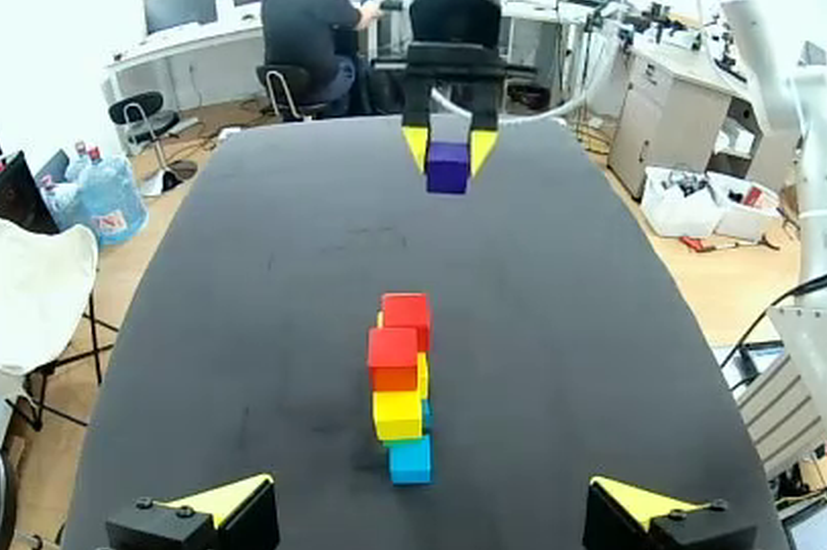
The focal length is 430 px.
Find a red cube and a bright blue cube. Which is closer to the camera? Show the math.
Red cube: pixel (394, 347), depth ≈ 27.0 cm
Bright blue cube: pixel (412, 455), depth ≈ 31.2 cm
Comparison: 27.0 < 31.2
Answer: red cube
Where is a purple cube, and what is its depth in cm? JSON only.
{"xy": [447, 155], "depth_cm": 29.8}
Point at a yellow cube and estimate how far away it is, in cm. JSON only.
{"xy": [398, 410], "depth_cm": 27.5}
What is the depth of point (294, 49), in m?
1.454
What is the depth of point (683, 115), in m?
1.599
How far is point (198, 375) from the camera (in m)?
0.384
